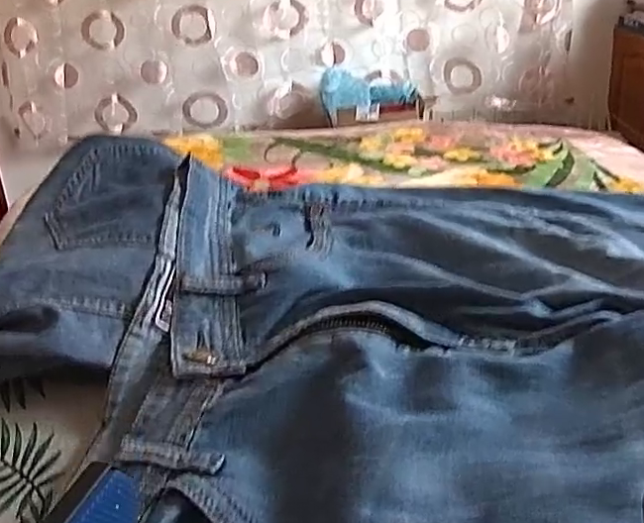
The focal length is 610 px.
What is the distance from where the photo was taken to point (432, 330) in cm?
31.8

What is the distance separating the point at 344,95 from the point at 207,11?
0.54 metres

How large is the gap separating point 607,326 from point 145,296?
261mm

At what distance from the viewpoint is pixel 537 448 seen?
0.25 metres

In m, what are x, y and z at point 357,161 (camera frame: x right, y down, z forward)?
(0.073, -0.212, 1.296)

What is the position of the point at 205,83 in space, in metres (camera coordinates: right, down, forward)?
(-0.400, -0.601, 1.997)

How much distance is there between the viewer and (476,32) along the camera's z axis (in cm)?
197.5

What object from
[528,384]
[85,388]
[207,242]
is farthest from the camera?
[207,242]

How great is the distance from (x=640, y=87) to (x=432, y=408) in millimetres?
2038

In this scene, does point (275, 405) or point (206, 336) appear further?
point (206, 336)

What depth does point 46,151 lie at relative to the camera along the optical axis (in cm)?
204.1

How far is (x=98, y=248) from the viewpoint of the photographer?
1.248 feet

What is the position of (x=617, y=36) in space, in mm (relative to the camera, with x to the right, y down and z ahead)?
(1066, -855, 1973)

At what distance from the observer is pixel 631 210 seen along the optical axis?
46.9 centimetres

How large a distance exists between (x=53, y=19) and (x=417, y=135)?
1.33m

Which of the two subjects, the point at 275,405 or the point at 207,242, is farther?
the point at 207,242

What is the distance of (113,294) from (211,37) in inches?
69.57

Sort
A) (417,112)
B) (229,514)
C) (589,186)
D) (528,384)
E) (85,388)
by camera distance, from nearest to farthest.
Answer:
(229,514) → (528,384) → (85,388) → (589,186) → (417,112)

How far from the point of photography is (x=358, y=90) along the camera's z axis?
1.93 meters

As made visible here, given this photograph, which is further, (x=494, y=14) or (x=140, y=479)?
(x=494, y=14)

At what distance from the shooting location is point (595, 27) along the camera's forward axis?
1.97 metres

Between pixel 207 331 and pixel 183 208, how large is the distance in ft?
0.41

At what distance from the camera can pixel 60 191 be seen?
0.46m
